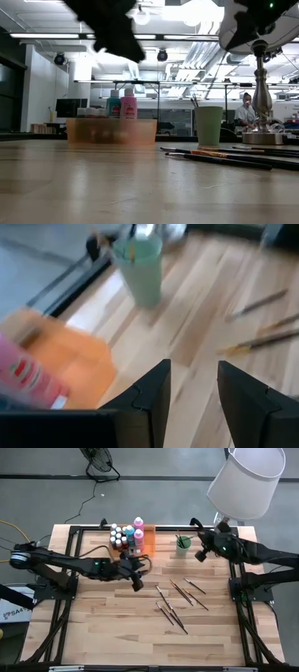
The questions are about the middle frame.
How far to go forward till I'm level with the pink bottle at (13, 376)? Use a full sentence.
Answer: The axial distance from the jaws to the pink bottle at (13, 376) is 82 millimeters.
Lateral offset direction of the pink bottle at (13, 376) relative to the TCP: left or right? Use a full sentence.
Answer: In this image, the pink bottle at (13, 376) sits on the gripper's left.
